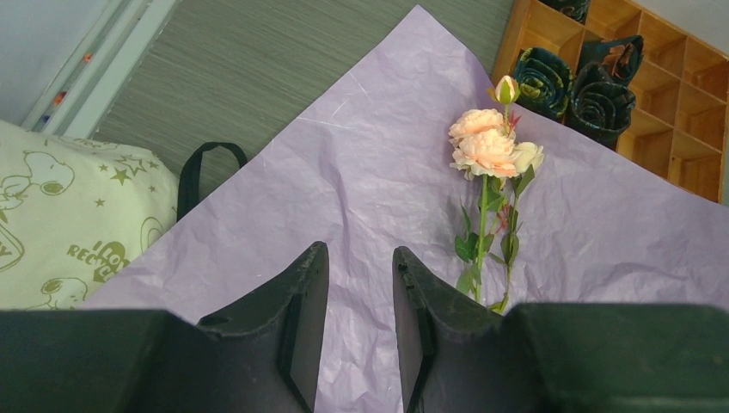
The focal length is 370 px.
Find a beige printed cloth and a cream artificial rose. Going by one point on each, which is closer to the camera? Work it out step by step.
Beige printed cloth: pixel (89, 189), depth ≈ 28.3 cm
Cream artificial rose: pixel (484, 157), depth ≈ 39.5 cm
Depths: 28.3 < 39.5
Closer: beige printed cloth
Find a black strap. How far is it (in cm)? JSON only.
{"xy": [188, 194], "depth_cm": 34.5}
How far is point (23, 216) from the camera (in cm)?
25.2
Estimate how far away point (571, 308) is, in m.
0.034
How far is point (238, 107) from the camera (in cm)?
41.8
